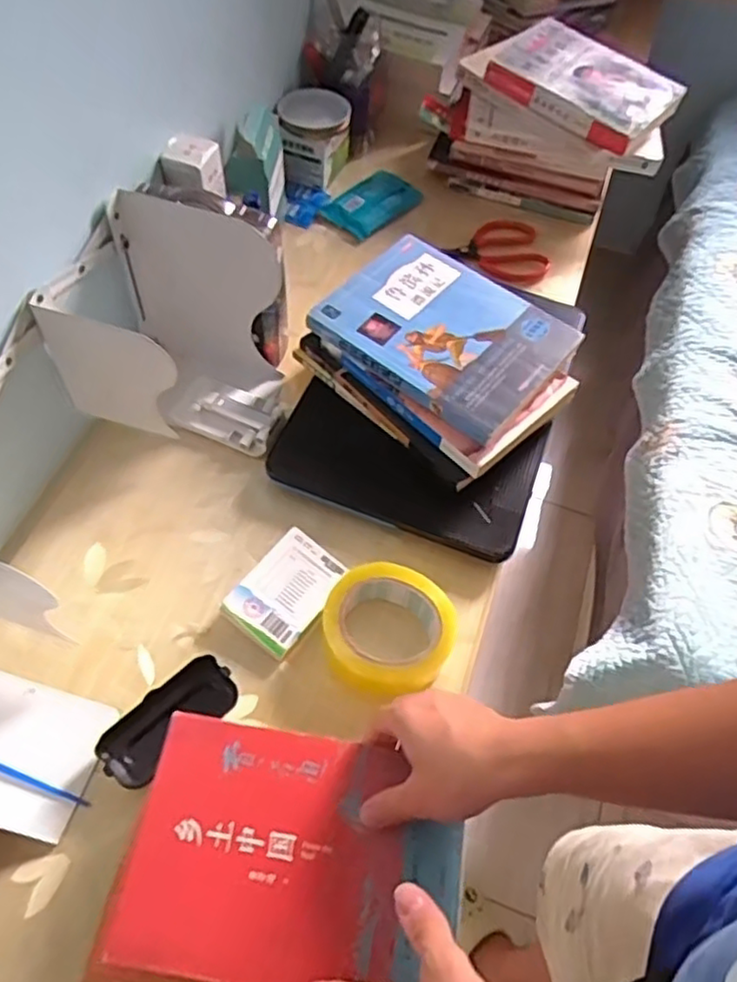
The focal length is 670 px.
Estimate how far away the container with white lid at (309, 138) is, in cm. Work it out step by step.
Endpoints: (313, 87), (313, 188)
True size ≈ 13.7 cm
Apparent size = 188 - 87 = 101 px
Depth = focal length * true size / apparent size = 670 * 13.7 / 101 = 90.9 cm
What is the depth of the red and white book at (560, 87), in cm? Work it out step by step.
Endpoints: (495, 44), (657, 127)
True size ≈ 23.4 cm
Apparent size = sqrt((657 - 495)^2 + (127 - 44)^2) = 182 px
Depth = focal length * true size / apparent size = 670 * 23.4 / 182 = 86.1 cm
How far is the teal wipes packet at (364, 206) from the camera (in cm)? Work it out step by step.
Endpoints: (335, 227), (407, 181)
True size ≈ 11.5 cm
Apparent size = sqrt((407 - 335)^2 + (227 - 181)^2) = 85 px
Depth = focal length * true size / apparent size = 670 * 11.5 / 85 = 90.6 cm
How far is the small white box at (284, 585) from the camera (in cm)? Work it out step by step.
Endpoints: (325, 550), (251, 638)
True size ≈ 10.4 cm
Apparent size = sqrt((325 - 251)^2 + (638 - 550)^2) = 115 px
Depth = focal length * true size / apparent size = 670 * 10.4 / 115 = 60.6 cm
